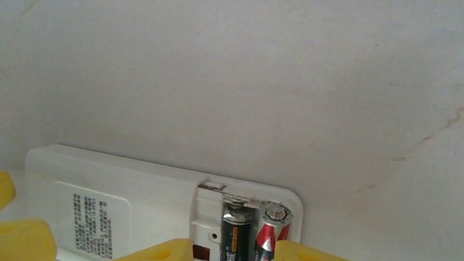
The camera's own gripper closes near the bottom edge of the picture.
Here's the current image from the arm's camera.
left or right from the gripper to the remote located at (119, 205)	Left
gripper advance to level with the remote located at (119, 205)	2.9 cm
